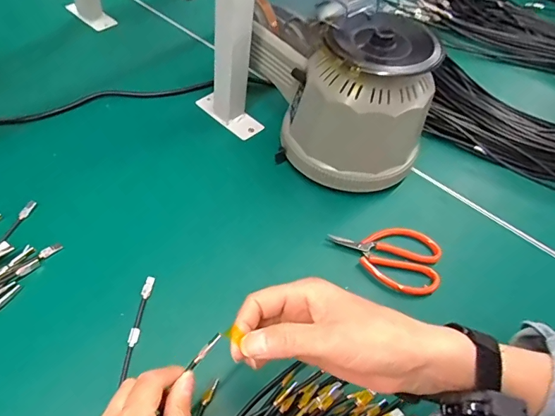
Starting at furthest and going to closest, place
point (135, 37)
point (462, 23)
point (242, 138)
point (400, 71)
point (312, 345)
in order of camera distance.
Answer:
point (462, 23)
point (135, 37)
point (242, 138)
point (400, 71)
point (312, 345)

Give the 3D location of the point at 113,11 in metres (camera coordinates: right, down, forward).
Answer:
(-0.275, -0.323, 0.669)

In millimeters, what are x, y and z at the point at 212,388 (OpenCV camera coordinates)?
(-55, 152, 326)

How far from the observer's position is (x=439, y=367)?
0.26 m

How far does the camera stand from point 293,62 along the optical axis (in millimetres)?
485

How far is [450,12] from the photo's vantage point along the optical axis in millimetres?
794

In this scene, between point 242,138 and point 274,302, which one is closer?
point 274,302

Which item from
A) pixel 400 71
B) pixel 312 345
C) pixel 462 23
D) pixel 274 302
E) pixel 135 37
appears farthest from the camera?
pixel 462 23

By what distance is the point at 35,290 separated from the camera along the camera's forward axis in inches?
14.36

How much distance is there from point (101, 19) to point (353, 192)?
19.81 inches

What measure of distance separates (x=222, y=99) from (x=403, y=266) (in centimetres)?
29.6

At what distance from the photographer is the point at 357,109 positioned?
419mm

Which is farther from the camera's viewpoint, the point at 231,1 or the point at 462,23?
the point at 462,23

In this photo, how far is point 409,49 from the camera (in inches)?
16.98

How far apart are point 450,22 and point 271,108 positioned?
42.3 cm

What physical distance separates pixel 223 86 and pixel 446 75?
0.34m

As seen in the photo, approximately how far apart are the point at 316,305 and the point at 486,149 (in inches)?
15.77

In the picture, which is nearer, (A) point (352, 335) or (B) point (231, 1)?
(A) point (352, 335)

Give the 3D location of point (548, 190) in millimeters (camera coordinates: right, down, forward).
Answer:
(318, -19, 530)

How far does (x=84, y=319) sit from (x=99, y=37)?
18.82 inches

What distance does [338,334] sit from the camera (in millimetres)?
234

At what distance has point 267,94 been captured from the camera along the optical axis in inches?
22.40

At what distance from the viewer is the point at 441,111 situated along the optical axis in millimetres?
581
